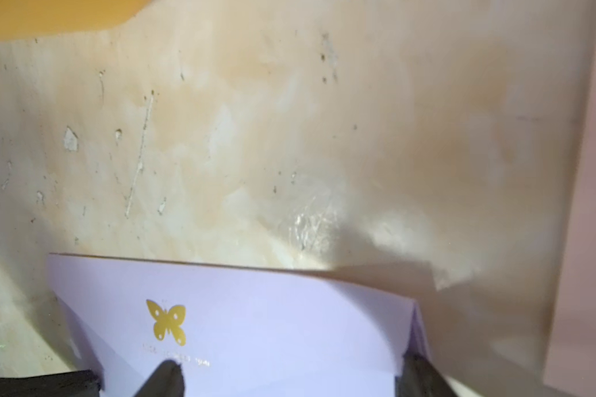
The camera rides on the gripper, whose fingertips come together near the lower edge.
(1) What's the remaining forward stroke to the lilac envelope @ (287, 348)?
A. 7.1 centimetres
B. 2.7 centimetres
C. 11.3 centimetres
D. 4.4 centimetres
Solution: B
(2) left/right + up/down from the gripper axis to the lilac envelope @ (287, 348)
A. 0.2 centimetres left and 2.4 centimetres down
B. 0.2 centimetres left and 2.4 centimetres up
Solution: A
